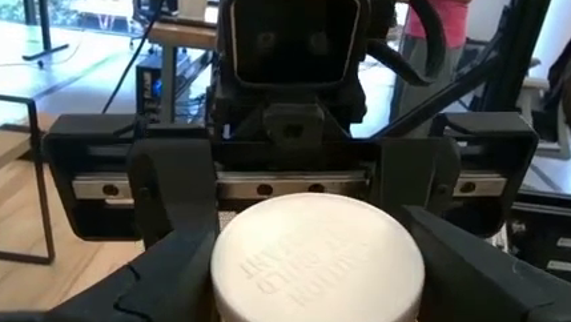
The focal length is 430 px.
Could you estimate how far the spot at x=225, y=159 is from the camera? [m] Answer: 0.171 metres
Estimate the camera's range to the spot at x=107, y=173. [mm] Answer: 170 millimetres
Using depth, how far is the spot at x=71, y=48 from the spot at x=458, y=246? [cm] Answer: 490.0 centimetres
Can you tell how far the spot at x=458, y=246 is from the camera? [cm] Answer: 8.3 centimetres
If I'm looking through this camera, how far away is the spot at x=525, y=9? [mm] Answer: 546 millimetres
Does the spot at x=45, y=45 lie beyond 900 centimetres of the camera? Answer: no
